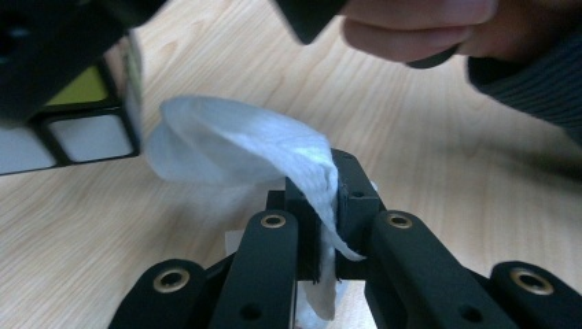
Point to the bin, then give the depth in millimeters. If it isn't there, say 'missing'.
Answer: missing
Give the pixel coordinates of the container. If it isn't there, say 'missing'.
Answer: missing
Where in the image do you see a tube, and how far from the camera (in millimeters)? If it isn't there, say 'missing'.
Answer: missing
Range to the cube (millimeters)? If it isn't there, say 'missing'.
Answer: 72 mm
